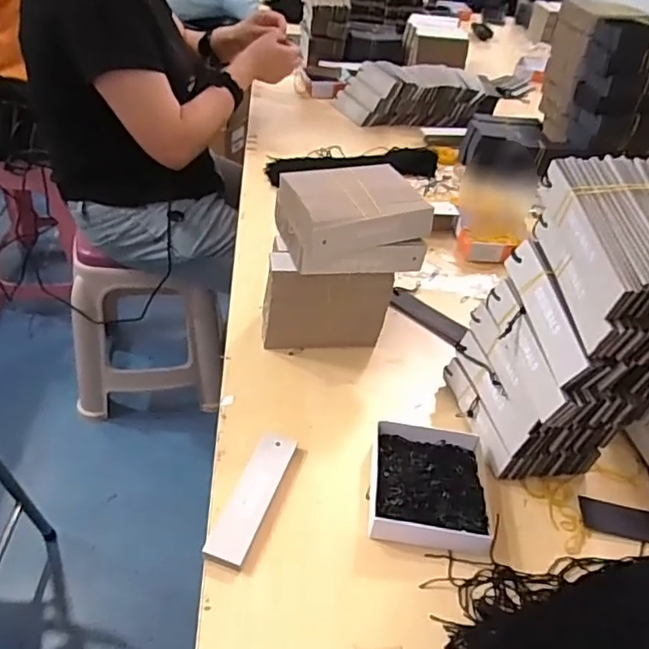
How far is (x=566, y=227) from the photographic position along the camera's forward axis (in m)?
0.42

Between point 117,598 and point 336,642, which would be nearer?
point 336,642

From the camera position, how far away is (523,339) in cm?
47.1

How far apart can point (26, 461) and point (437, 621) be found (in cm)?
116.9

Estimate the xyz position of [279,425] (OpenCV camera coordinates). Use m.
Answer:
(-0.043, 0.097, 0.543)

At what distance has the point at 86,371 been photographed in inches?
52.19

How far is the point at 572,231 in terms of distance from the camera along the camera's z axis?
1.364 feet

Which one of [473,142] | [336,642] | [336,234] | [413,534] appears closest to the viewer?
[336,642]

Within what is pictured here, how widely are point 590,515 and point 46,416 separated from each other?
1277mm

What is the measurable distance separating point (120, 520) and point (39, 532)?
0.15 meters

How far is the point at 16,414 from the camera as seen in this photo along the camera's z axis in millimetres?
1381

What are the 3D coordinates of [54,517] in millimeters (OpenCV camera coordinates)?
(-565, 404, 1195)

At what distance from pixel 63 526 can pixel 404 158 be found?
1.00 meters

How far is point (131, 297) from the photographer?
157.7 cm

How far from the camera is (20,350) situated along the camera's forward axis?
4.993 ft

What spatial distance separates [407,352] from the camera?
0.64m

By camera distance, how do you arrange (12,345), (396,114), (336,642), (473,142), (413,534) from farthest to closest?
(12,345) → (396,114) → (473,142) → (413,534) → (336,642)

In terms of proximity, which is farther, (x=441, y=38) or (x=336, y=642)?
(x=441, y=38)

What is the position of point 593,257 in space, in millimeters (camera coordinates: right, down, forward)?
(184, -46, 390)

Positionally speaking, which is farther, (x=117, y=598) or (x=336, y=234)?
(x=117, y=598)

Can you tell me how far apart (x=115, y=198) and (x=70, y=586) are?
74.9cm

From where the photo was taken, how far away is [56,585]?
111.8cm

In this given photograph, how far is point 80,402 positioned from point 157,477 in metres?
0.28
